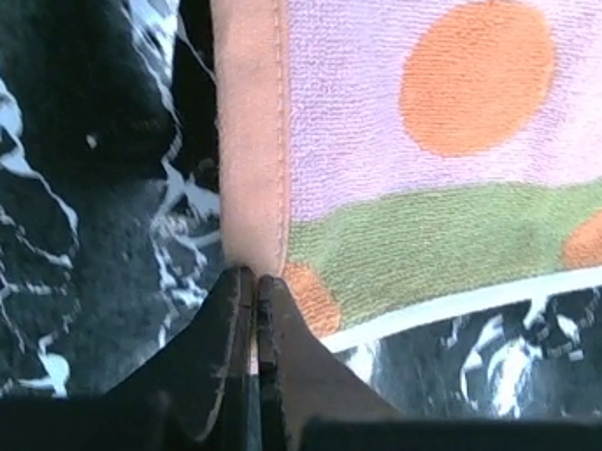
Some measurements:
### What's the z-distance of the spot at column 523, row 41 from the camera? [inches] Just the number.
7.0

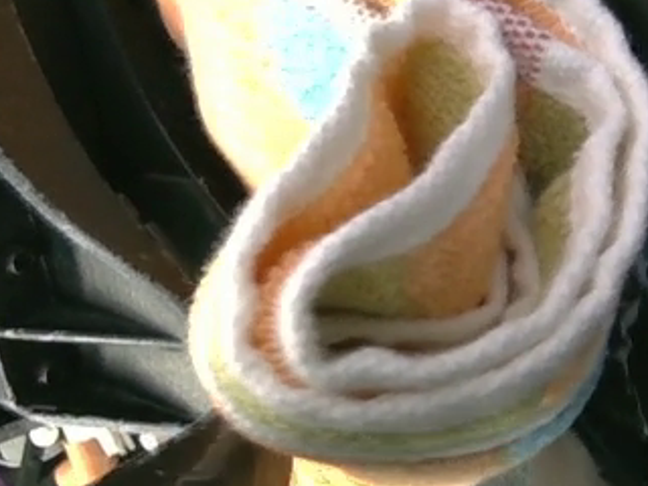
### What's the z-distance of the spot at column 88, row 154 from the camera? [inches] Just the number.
7.5

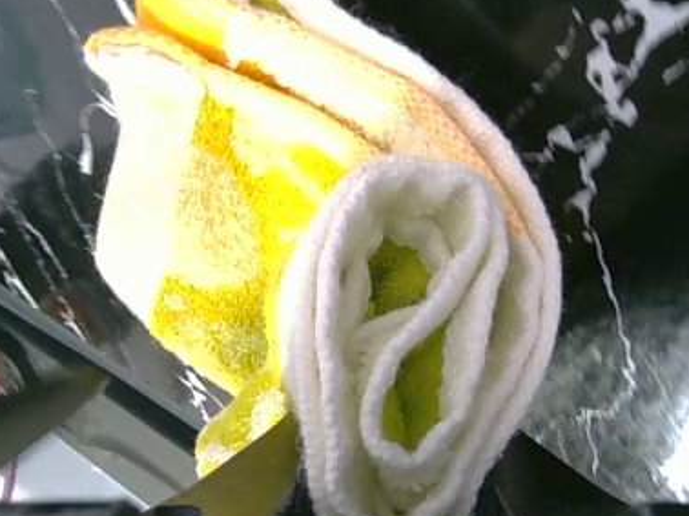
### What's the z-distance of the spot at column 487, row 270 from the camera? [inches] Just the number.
3.6

